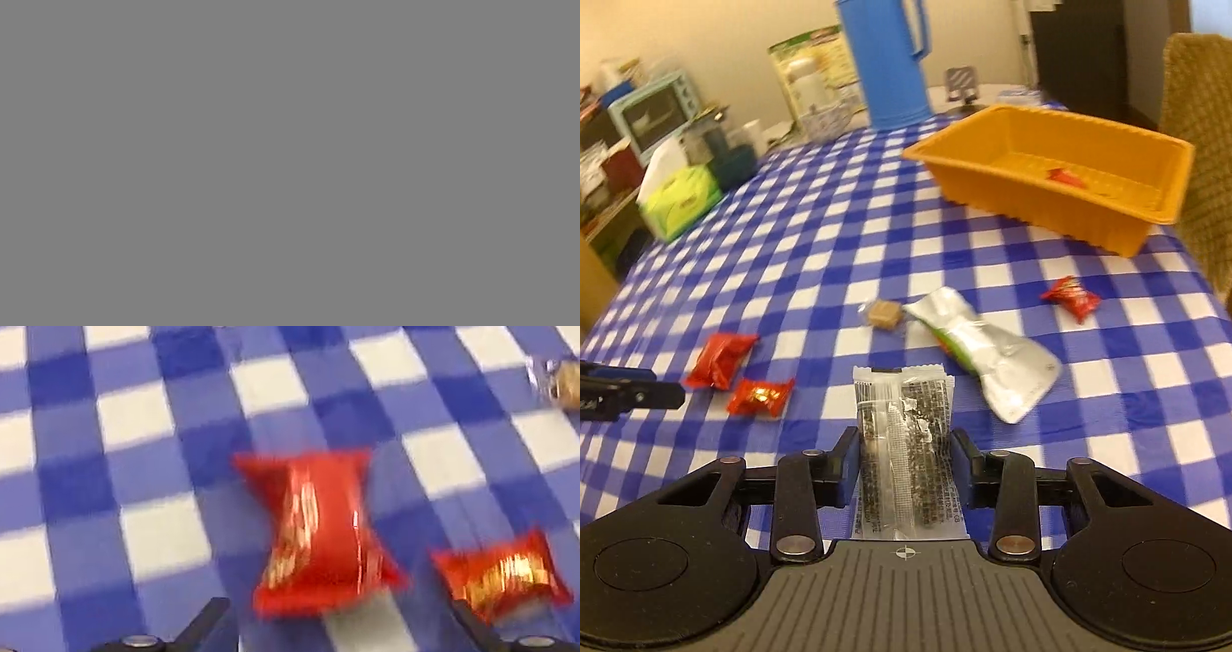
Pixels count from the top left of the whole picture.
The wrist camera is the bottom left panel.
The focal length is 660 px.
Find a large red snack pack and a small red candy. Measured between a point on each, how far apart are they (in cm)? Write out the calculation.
Large red snack pack: pixel (317, 544), depth ≈ 20.1 cm
Small red candy: pixel (503, 575), depth ≈ 21.3 cm
Difference in the image plane ≈ 6.3 cm
Depth difference = 21.3 − 20.1 = 1.2 cm
Distance = √(difference in the image plane² + depth difference²) = √(6.3² + 1.2²) = 6.4 cm
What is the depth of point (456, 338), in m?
0.30
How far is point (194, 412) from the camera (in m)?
0.26
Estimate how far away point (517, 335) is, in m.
0.31
